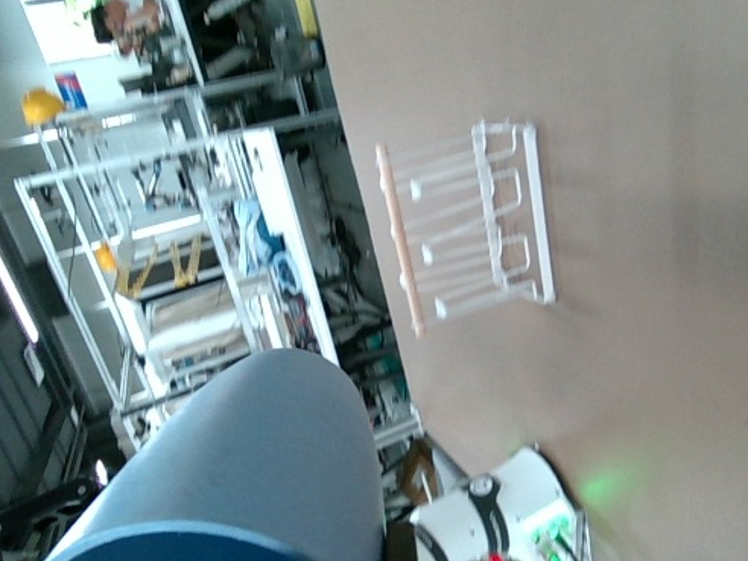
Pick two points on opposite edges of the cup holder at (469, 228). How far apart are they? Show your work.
True size ≈ 20.4 cm
Opposite edges: (392, 241), (544, 211)
Apparent size = √((544 − 392)² + (241 − 211)²) = 155 px
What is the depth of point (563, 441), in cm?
93.1
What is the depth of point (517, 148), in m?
0.760
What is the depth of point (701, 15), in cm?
46.5
